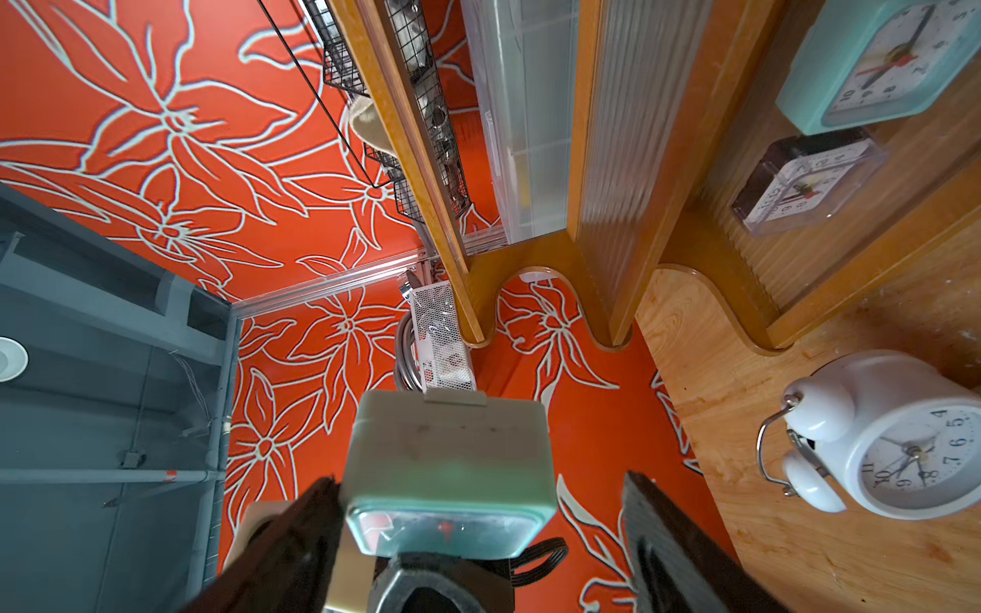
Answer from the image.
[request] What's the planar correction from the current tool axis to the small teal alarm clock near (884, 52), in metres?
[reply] You'd move 0.184 m right and 0.112 m up.
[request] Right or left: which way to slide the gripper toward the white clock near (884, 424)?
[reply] For the white clock near (884, 424), it's right.
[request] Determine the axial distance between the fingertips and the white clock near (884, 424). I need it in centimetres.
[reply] 7.9 cm along the approach axis.
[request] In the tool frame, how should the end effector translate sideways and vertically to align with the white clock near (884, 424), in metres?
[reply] Shift 0.221 m right and 0.054 m down.
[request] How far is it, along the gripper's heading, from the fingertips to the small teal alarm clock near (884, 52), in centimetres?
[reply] Roughly 12.6 cm ahead of the tips.
